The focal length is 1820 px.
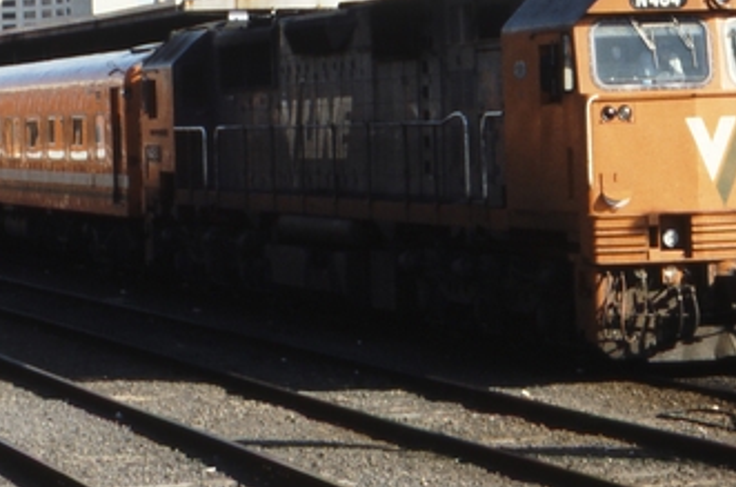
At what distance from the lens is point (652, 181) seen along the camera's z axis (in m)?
14.3

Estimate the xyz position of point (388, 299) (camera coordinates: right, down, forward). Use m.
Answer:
(0.19, 0.54, 18.18)

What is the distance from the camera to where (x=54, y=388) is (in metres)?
15.2

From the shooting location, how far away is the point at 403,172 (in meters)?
17.6

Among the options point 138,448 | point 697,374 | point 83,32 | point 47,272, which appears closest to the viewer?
point 138,448

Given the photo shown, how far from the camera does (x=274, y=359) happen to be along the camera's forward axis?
17.0 meters

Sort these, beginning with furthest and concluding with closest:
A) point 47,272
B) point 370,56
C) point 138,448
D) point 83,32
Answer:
point 83,32 → point 47,272 → point 370,56 → point 138,448

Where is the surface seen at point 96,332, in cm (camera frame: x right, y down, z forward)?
(-287, 95, 1926)

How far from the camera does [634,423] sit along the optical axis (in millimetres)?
12502

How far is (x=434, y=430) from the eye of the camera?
12753 mm

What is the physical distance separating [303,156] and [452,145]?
353cm

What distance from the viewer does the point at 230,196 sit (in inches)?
845

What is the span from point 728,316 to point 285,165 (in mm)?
6967

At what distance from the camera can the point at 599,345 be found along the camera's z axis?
46.8 feet

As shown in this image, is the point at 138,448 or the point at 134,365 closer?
the point at 138,448

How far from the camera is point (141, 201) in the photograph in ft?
79.1

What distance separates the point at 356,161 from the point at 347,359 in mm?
2864

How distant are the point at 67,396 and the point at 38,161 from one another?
46.1 feet

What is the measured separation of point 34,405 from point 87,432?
4.90 feet

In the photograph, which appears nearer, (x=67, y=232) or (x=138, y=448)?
(x=138, y=448)

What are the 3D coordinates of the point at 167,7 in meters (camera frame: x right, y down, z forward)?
(-3.30, -3.89, 29.81)

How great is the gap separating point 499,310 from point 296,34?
507cm
